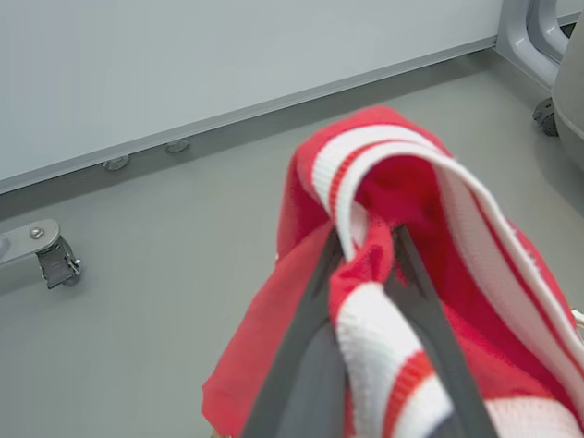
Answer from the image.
**Question:** Straight-line distance, the surface at column 358, row 13 to the surface at column 230, row 32? Answer in a sentence.
**Answer:** My estimate is 7.1 inches.

**Question:** Is the surface at column 358, row 13 in excess of 50 inches from the lens? Answer yes or no.
**Answer:** No

**Question:** The surface at column 163, row 110 — depth? Answer in a sentence.
**Answer:** The depth is 24.8 inches.

**Question:** i need the depth for the surface at column 230, row 32
Tell me briefly.
**Answer:** 22.9 inches, roughly.

